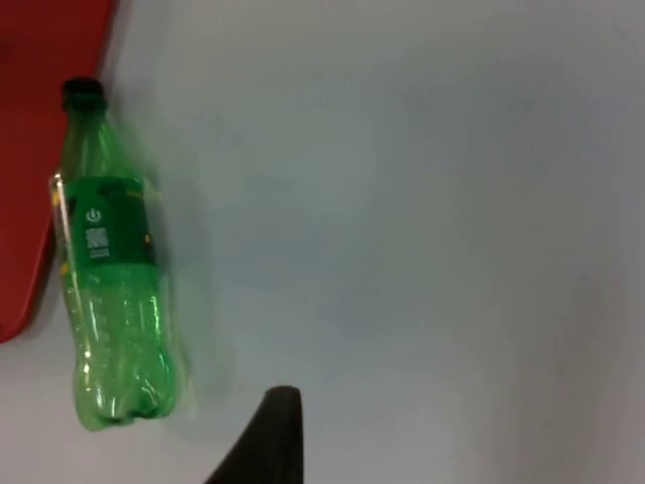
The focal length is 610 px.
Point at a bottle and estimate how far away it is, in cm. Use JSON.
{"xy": [124, 375], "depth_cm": 38.6}
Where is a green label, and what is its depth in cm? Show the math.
Position in the image: (106, 207)
Opposite edges: (104, 177), (111, 263)
Apparent size = √((111 − 104)² + (263 − 177)²) = 86 px
Actual size ≈ 5.9 cm
Depth = focal length × actual size ÷ apparent size = 610 × 5.9 ÷ 86 = 41.8 cm
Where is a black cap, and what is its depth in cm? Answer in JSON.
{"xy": [84, 93], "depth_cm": 44.2}
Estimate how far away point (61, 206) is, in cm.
40.6
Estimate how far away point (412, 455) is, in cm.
39.2
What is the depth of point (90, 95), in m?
0.443
